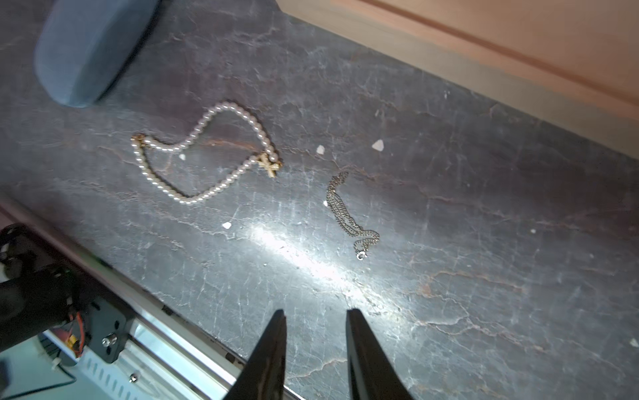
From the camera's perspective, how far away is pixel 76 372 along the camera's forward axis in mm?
283

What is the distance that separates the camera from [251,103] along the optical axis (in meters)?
0.206

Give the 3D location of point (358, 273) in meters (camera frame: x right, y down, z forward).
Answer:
(0.038, 0.064, 0.196)

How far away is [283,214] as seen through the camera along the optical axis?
0.208 m

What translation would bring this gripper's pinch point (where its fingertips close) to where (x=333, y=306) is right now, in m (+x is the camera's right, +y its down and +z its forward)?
(0.016, 0.043, 0.109)

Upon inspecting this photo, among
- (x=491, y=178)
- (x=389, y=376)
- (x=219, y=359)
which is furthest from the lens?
(x=219, y=359)

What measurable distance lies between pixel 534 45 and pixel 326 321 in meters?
0.253

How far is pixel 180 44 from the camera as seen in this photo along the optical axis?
0.714 ft

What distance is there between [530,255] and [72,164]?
0.462 metres

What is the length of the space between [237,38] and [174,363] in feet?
1.064

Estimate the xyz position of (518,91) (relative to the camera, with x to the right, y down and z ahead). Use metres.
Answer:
(0.128, -0.061, 0.141)

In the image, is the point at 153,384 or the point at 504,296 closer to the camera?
the point at 504,296

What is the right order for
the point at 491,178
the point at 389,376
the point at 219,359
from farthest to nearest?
1. the point at 219,359
2. the point at 491,178
3. the point at 389,376

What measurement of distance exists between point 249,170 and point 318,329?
0.153 m

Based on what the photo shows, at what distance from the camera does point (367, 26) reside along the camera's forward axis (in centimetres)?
15.3

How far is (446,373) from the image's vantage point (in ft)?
0.612

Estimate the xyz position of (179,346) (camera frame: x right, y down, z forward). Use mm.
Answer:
(-152, 156, 249)

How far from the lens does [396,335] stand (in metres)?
0.193

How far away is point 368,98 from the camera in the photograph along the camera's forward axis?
7.19 inches

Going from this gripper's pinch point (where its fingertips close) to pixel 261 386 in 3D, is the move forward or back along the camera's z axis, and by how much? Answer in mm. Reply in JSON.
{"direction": "back", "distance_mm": 35}

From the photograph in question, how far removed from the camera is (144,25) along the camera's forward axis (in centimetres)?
21.3

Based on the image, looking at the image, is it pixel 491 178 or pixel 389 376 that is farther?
pixel 491 178

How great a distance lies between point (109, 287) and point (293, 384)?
23.8 cm

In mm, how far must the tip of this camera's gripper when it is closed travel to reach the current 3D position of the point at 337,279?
110

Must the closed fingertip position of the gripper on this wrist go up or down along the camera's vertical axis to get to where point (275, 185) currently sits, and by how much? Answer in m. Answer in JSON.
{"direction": "up", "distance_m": 0.059}

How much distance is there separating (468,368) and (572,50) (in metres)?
0.228

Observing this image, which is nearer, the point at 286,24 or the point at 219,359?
the point at 286,24
